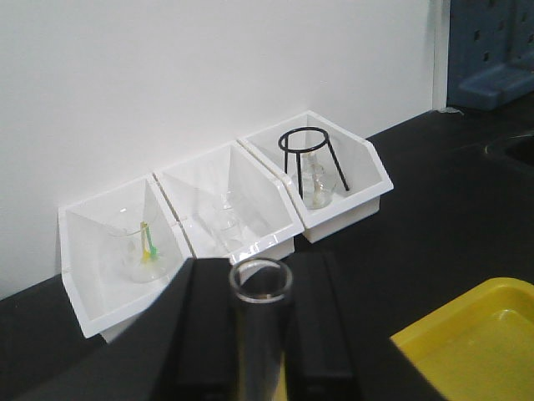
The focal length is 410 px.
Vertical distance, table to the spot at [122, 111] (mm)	225
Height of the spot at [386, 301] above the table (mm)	0
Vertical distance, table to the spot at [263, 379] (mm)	341
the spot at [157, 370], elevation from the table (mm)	377
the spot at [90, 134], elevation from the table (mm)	208
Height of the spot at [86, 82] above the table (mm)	282
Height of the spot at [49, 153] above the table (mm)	202
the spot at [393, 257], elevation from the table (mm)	0
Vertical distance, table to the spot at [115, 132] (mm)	197
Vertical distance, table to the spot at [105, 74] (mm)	285
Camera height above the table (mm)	435
